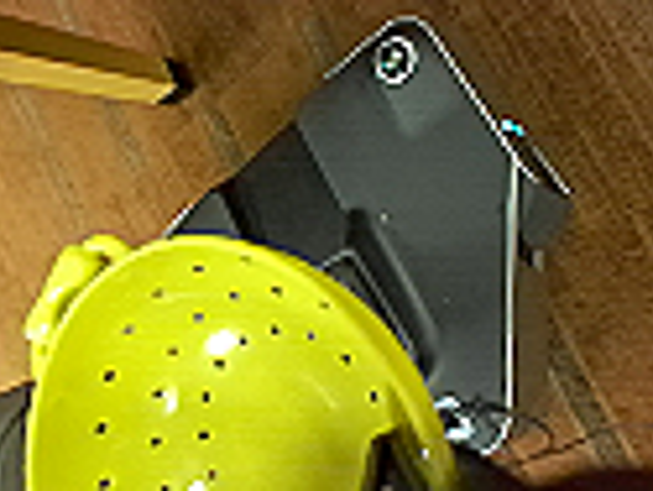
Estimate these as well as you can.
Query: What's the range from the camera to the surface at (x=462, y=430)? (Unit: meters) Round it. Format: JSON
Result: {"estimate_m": 0.57}
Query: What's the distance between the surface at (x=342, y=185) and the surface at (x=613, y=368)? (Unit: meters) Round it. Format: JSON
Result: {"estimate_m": 0.56}
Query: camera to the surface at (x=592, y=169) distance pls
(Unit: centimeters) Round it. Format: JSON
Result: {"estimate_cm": 75}
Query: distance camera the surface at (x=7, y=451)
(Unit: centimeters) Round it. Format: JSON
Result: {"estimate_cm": 21}
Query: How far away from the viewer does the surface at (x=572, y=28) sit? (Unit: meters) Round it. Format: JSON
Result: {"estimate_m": 0.73}
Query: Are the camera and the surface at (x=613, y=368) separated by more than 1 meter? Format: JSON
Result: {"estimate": false}
